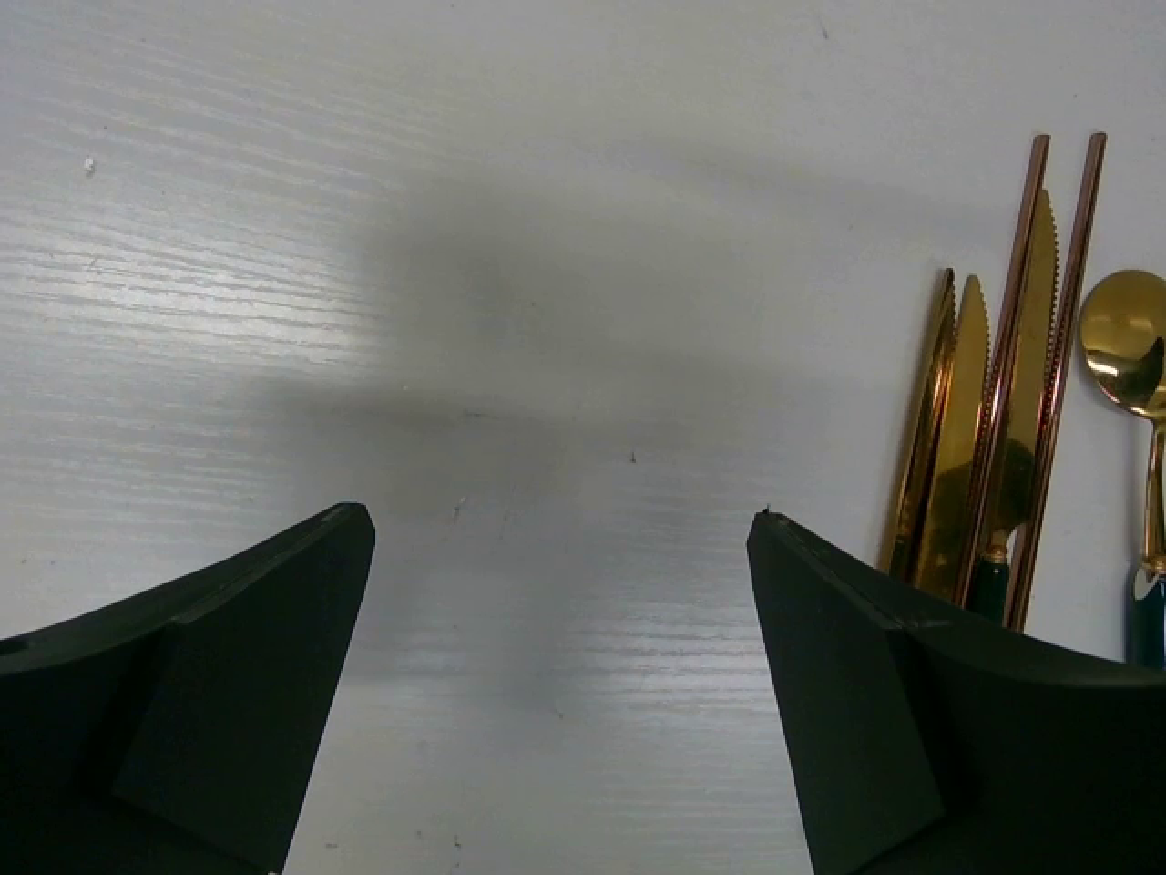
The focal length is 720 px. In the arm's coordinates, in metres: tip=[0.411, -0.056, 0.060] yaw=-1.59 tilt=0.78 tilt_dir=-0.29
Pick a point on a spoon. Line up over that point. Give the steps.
Spoon: pixel (1123, 314)
Where the gripper would land: (518, 483)
Error right in the picture ≈ 0.195 m
Error up in the picture ≈ 0.048 m
Picture right, in the arm's axes = (cos(yaw), sin(yaw)) = (cos(-1.59), sin(-1.59)) = (-0.019, -1.000)
Picture up, in the arm's axes = (-sin(yaw), cos(yaw)) = (1.000, -0.019)
Move = error right × picture right + error up × picture up = 0.195 × (-0.019, -1.000) + 0.048 × (1.000, -0.019) = (0.044, -0.196) m
Goal = tip + move = (0.411, -0.056) + (0.044, -0.196) = (0.455, -0.252) m
Length of the move = √(0.044² + (-0.196)²) = 0.201 m
Lined up to begin with (within 0.02 m)? 0.201 ≥ 0.02, so no
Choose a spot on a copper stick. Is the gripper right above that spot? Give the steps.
Copper stick: pixel (1090, 181)
Where the gripper would land: (518, 483)
Error right in the picture ≈ 0.177 m
Error up in the picture ≈ 0.087 m
Picture right, in the arm's axes = (cos(yaw), sin(yaw)) = (cos(-1.59), sin(-1.59)) = (-0.019, -1.000)
Picture up, in the arm's axes = (-sin(yaw), cos(yaw)) = (1.000, -0.019)
Move = error right × picture right + error up × picture up = 0.177 × (-0.019, -1.000) + 0.087 × (1.000, -0.019) = (0.084, -0.179) m
Goal = tip + move = (0.411, -0.056) + (0.084, -0.179) = (0.495, -0.235) m
Length of the move = √(0.084² + (-0.179)²) = 0.198 m
Lined up (within 0.02 m)? 0.198 ≥ 0.02, so no
